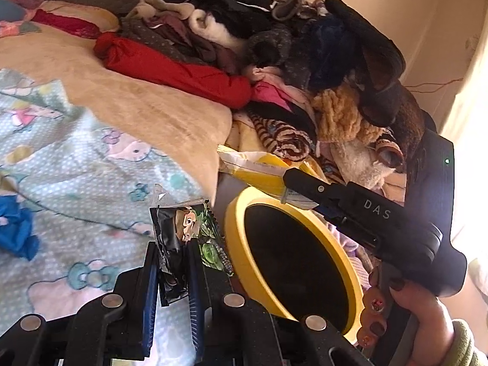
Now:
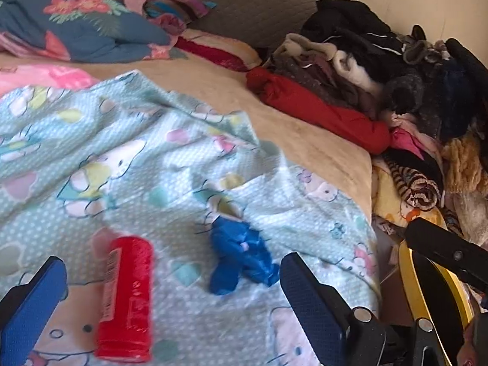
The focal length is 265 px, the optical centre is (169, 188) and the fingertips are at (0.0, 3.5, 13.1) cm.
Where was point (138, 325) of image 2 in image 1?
out of view
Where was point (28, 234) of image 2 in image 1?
out of view
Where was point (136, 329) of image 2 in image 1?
out of view
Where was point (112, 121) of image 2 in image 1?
out of view
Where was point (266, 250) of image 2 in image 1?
[25, 223]
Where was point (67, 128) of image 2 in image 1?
out of view
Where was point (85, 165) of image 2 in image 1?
out of view
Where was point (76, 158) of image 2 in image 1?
out of view
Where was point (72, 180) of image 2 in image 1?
out of view
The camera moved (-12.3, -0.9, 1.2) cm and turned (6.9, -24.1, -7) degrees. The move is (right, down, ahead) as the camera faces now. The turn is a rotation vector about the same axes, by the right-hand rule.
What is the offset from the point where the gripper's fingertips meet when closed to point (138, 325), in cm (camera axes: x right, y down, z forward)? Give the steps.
In image 1: out of view, so can't triangulate
Depth by eye ~ 14.1 cm
Right of the camera ~ -1.8 cm
Down from the camera ~ 8.2 cm
Offset = (right, down, depth) - fingertips = (-1.8, 8.2, 14.1) - (0.0, 3.5, 13.1) = (-1.8, 4.7, 1.0) cm
Would the fingertips close on that exact spot? no
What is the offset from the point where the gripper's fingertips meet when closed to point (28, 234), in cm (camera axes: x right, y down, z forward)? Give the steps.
In image 1: out of view, so can't triangulate
Depth by eye ~ 18.7 cm
Right of the camera ~ -11.2 cm
Down from the camera ~ 3.7 cm
Offset = (right, down, depth) - fingertips = (-11.2, 3.7, 18.7) - (0.0, 3.5, 13.1) = (-11.2, 0.2, 5.6) cm
Would the fingertips close on that exact spot? no
